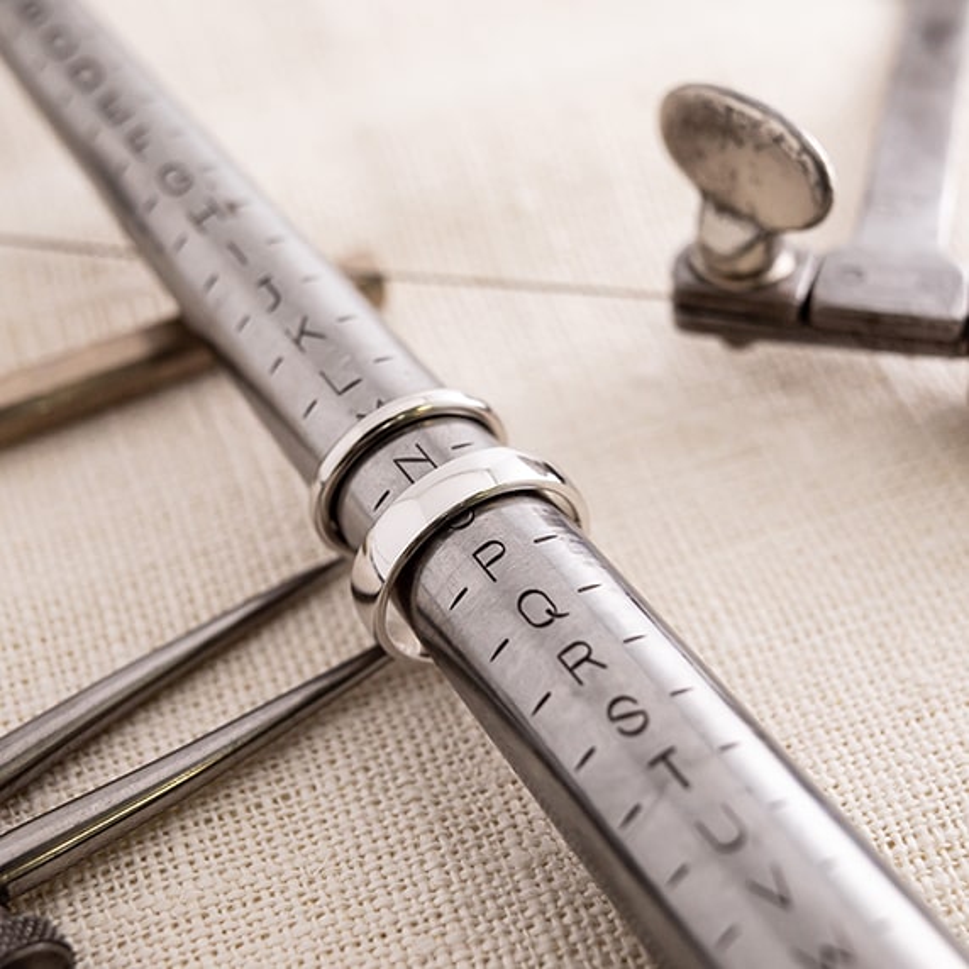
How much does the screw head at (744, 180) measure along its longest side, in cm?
around 2.0 centimeters
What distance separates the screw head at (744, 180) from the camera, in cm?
around 20.3 centimeters
